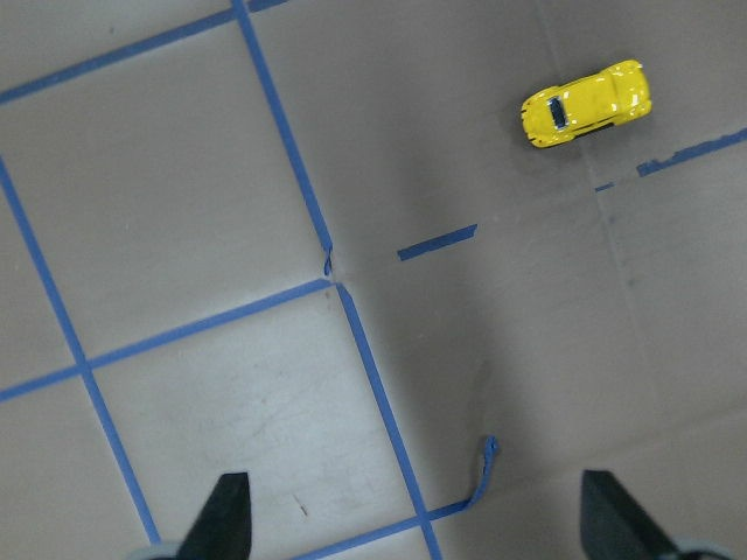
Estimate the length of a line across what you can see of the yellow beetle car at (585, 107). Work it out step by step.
Real size ≈ 4.3 cm
Edge pixels: (576, 80), (594, 130)
Size in pixels = √((594 - 576)² + (130 - 80)²) = 53 px
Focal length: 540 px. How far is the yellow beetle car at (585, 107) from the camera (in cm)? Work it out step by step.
Distance = focal length × real size / size in pixels = 540 × 4.3 / 53 = 43.8 cm
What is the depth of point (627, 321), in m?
0.491
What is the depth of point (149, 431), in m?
0.492
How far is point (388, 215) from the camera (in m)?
0.476
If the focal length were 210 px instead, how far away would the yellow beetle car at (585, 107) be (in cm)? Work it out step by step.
Distance = focal length × real size / size in pixels = 210 × 4.3 / 53 = 17.0 cm
